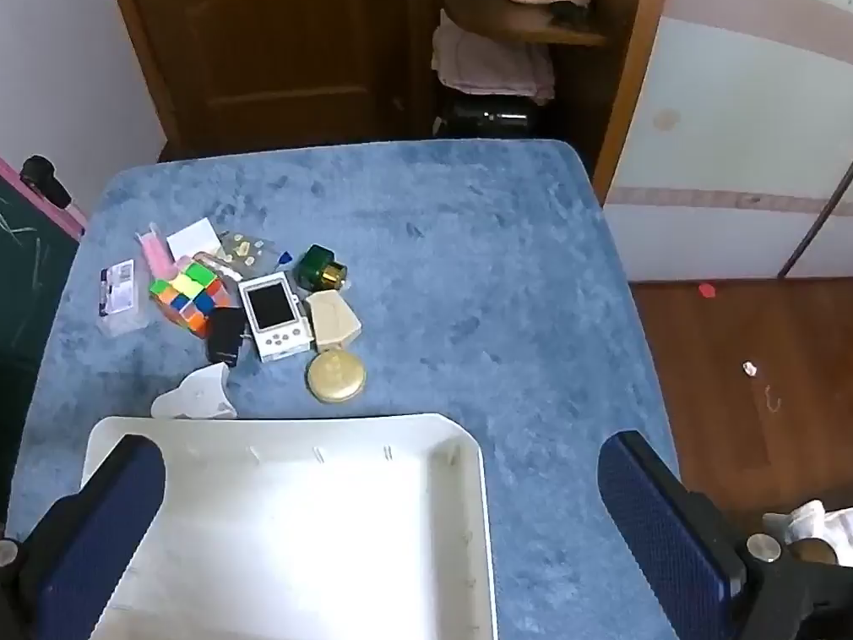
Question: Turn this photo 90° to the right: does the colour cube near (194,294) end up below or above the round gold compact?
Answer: above

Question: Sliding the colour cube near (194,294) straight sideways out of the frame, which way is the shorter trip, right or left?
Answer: left

